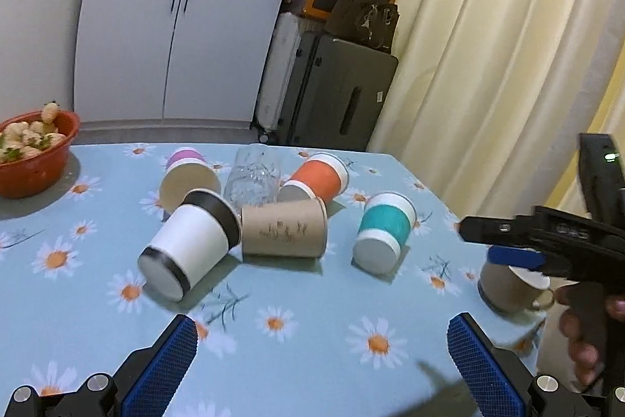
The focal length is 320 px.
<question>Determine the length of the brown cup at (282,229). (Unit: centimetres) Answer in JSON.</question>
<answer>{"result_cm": 9.0}</answer>
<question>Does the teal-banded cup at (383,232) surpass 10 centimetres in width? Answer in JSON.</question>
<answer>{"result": false}</answer>
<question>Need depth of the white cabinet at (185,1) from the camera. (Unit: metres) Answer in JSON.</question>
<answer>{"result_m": 1.079}</answer>
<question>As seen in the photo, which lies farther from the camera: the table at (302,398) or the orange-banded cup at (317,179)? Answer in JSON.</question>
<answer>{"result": "orange-banded cup"}</answer>
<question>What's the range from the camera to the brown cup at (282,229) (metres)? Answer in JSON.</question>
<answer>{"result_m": 0.320}</answer>
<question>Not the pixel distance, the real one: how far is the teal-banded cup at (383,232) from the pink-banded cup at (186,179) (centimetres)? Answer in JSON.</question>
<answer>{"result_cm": 23.4}</answer>
